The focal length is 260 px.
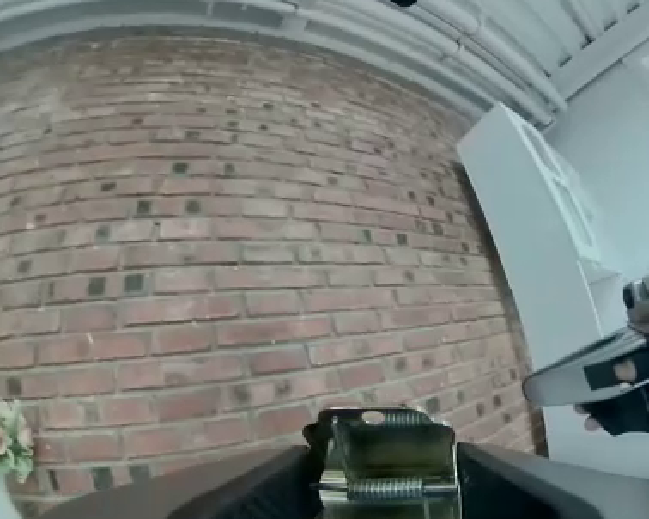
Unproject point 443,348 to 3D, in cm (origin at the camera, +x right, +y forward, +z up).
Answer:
(34.4, 66.9, -25.1)

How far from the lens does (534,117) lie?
1.658 m

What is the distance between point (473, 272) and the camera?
3.000ft

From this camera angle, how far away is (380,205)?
90.4 centimetres

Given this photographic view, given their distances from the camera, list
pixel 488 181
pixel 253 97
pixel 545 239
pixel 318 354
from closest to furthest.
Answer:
1. pixel 318 354
2. pixel 545 239
3. pixel 488 181
4. pixel 253 97

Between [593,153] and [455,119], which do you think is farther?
[455,119]

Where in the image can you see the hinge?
[380,494]

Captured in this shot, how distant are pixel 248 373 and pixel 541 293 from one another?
86.3 centimetres

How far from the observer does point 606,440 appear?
1.152ft

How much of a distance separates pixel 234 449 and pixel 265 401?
109 millimetres

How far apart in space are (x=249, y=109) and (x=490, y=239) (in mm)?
1143

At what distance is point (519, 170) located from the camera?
777mm

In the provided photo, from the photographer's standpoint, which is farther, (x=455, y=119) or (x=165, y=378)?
(x=455, y=119)

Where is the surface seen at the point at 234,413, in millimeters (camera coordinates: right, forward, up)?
(-183, 436, -278)

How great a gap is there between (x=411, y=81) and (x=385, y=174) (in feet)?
3.306

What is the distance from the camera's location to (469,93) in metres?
1.624

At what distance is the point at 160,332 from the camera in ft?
1.564

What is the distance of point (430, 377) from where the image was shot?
60.2cm
